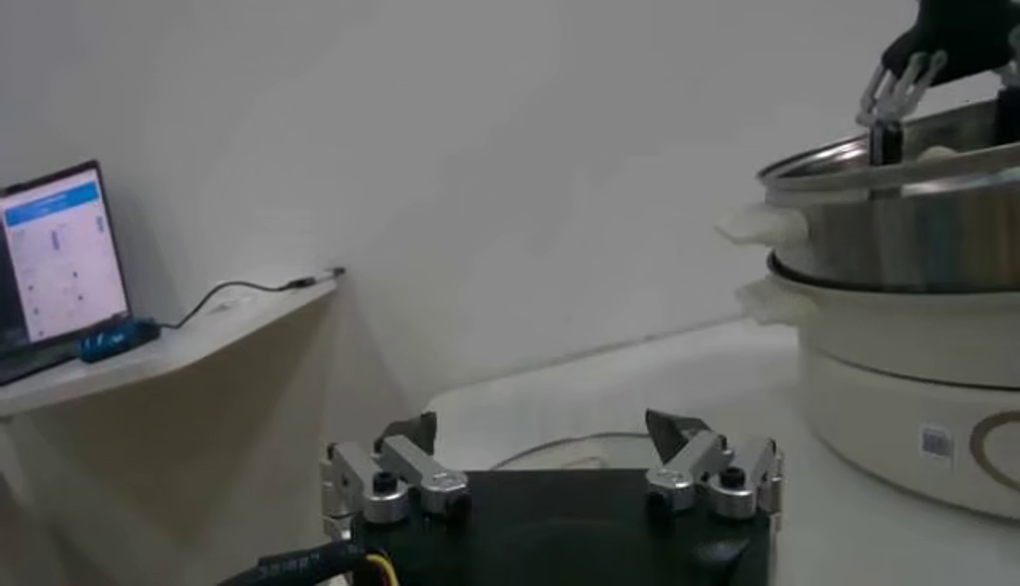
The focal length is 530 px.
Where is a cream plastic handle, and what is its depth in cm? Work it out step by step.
Position in the image: (767, 225)
Endpoints: (716, 225), (807, 225)
Apparent span = 807 - 716 = 91 px
Real span ≈ 6.3 cm
Distance = focal length × real span / apparent span = 530 × 6.3 / 91 = 36.7 cm
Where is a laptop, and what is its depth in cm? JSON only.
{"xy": [61, 277], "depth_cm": 75.9}
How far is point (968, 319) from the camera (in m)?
0.271
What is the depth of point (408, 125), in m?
0.715
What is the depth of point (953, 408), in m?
0.291
